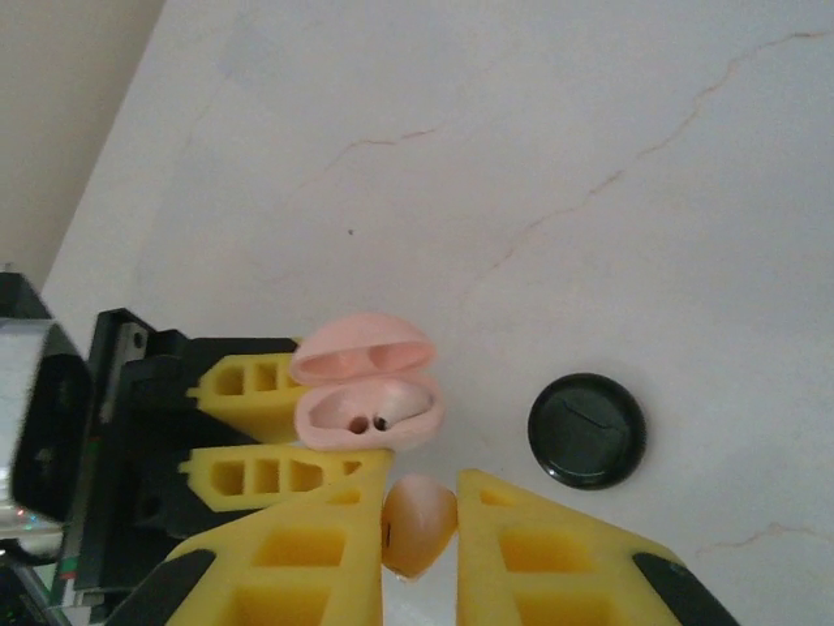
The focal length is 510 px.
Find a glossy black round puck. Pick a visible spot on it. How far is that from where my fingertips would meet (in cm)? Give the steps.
Where the fingertips would meet: pixel (421, 496), depth ≈ 9.4 cm
Glossy black round puck: pixel (587, 427), depth ≈ 21.1 cm
Ahead = object depth - fingertip depth = 21.1 - 9.4 = 11.7 cm
Right of the fingertips ≈ 7.1 cm
Down from the fingertips ≈ 1.4 cm
Total distance = sqrt(ahead^2 + right^2 + down^2) = sqrt(11.7^2 + 7.1^2 + 1.4^2) = 13.8 cm
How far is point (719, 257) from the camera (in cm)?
22.1
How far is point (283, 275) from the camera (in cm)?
36.7
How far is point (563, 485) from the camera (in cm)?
22.9
